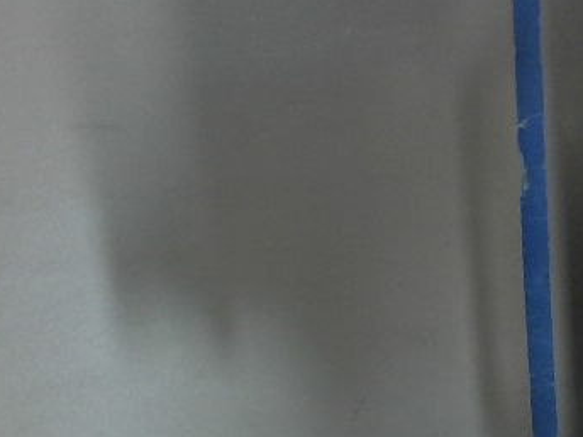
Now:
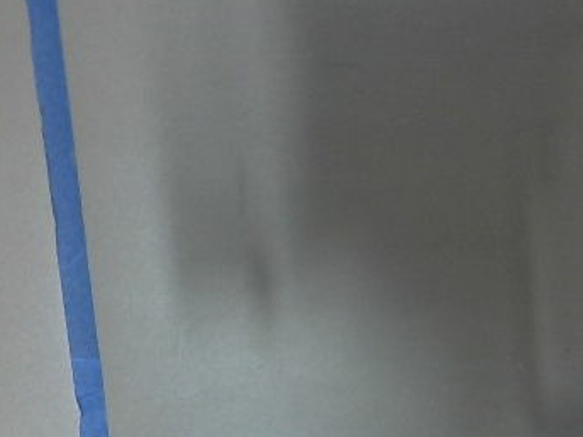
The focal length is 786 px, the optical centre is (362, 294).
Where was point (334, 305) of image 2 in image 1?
[107, 378]
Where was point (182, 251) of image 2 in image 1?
out of view
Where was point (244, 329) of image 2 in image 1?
[8, 408]
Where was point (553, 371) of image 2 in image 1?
[345, 433]
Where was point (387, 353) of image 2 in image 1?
[168, 424]
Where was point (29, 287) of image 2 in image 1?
out of view
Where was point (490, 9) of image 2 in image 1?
[256, 67]
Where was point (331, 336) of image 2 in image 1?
[106, 410]
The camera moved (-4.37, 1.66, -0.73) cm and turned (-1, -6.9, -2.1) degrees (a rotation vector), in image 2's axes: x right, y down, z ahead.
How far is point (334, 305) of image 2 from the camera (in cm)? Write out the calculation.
Same point in image 1: (107, 378)
Lens distortion: small
Without the rotation = (107, 378) rotated by (1, 6.9, 2.1) degrees = (206, 354)
Disparity in x = 206 - 334 = -128 px
Pixels from centre = 206 - 362 = -156 px
Depth = (focal length × move right - pixels from centre × move ahead) / disparity = (786 × (-4.37) - (-156) × (-0.73)) / (-128) = (-3434.82 - 113.88) / (-128) = -3548.7 / (-128) = 27.7 cm
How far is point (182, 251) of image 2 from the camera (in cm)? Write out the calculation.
Same point in image 1: out of view, so can't triangulate
Depth ≈ 27.2 cm
